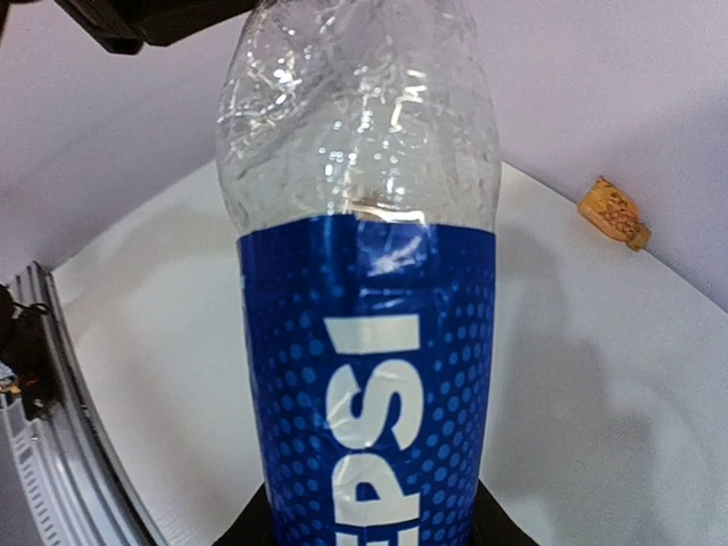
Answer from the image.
**Is the camera closer to pixel column 529, row 361 than to pixel column 588, row 118?**
yes

**Estimate the distance from the camera to pixel column 613, row 146.**
It's 451 mm away.

**Is it pixel column 578, row 292 or pixel column 132, row 499 that's farther from the camera?**
Pixel column 578, row 292, it's more distant.

**Find the depth of pixel column 309, row 129.**
55 mm or so.

**Please report the distance between the lens and pixel column 592, row 336.**
Maybe 407 mm.

